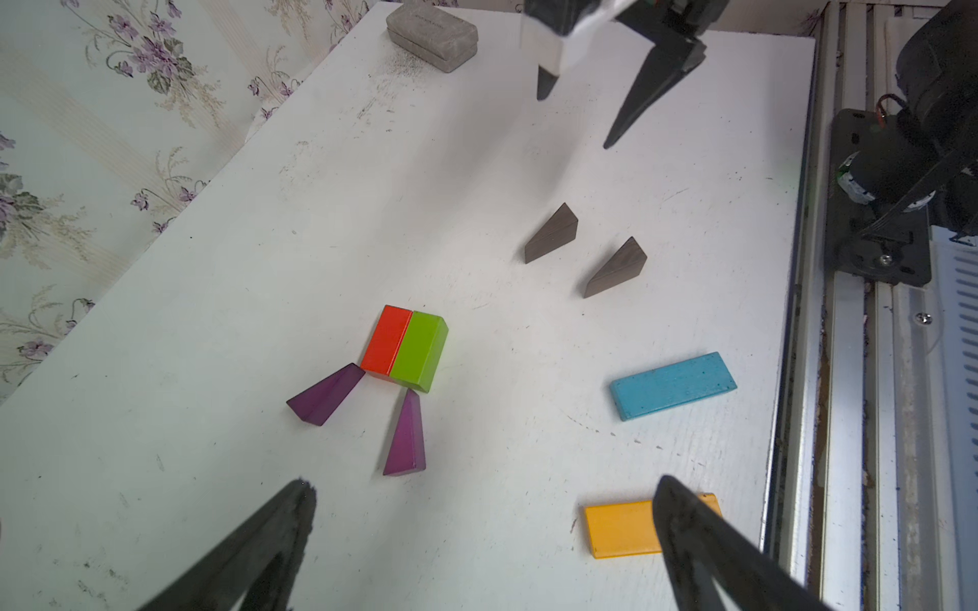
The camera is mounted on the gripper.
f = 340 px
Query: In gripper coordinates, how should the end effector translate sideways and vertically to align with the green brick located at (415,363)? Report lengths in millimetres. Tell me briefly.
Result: The gripper should go 58 mm left and 90 mm down.
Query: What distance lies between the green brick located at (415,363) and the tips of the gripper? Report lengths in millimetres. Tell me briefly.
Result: The gap is 207 mm.
